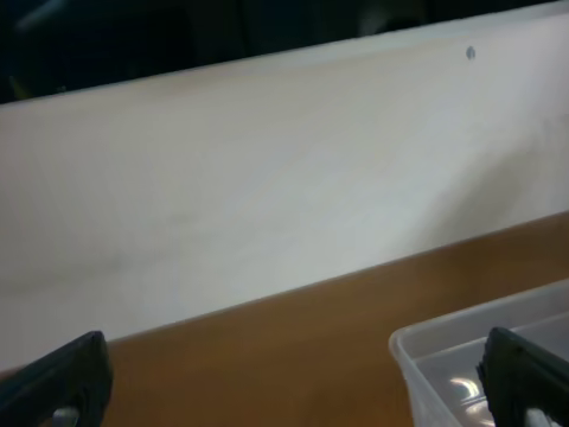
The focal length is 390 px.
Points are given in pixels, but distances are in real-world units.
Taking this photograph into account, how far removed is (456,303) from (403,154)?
265mm

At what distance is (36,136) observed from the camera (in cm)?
55.6

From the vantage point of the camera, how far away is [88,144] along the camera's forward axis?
570 mm

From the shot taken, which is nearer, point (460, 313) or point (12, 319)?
point (460, 313)

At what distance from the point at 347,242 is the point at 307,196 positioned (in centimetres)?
11.3

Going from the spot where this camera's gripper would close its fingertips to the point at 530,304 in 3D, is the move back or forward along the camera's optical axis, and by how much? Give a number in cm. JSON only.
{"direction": "forward", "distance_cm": 25.2}

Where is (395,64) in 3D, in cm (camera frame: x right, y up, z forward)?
(18.3, 24.5, 62.6)

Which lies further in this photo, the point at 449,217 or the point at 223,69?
the point at 449,217

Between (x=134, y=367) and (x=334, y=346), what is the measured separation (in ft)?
0.939

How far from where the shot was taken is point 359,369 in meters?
0.447

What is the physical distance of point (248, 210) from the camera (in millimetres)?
633

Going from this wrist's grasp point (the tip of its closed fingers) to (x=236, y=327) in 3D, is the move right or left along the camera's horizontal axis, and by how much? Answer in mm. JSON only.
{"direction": "left", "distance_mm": 76}

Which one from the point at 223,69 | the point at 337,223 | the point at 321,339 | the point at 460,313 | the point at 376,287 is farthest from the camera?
the point at 337,223

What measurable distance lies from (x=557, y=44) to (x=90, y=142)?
2.650ft

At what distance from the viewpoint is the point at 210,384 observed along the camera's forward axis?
0.477 meters

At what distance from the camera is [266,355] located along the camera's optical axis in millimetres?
511

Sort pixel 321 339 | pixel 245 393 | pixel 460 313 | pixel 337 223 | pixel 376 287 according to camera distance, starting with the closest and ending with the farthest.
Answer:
pixel 460 313
pixel 245 393
pixel 321 339
pixel 376 287
pixel 337 223

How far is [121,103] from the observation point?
1.856ft

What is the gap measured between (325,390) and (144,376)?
25.6 cm

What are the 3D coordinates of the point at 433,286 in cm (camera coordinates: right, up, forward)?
(23.1, -11.3, 58.7)

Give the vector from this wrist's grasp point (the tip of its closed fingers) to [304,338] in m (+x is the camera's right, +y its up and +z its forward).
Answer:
(0.024, -0.138, 0.433)

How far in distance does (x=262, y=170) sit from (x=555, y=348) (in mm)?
445

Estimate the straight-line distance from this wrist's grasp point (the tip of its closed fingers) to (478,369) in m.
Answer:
0.325

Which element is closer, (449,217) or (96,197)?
(96,197)

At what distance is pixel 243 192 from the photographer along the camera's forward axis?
0.626 meters

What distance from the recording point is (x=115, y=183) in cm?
58.7

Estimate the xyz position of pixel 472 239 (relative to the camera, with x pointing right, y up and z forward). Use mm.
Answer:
(360, -49, 722)
